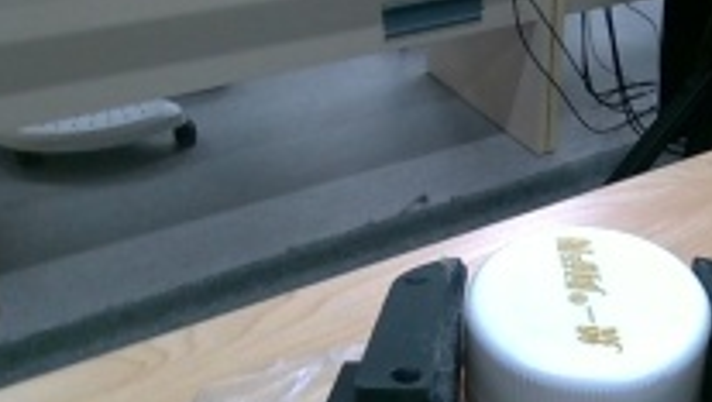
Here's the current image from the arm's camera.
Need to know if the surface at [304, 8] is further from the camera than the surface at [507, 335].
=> Yes
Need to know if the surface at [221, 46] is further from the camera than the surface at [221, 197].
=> No
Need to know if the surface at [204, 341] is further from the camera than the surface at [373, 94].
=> No
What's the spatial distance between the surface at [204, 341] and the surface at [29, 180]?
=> Looks like 1.59 metres.
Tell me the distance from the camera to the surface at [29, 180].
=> Roughly 1.85 metres.
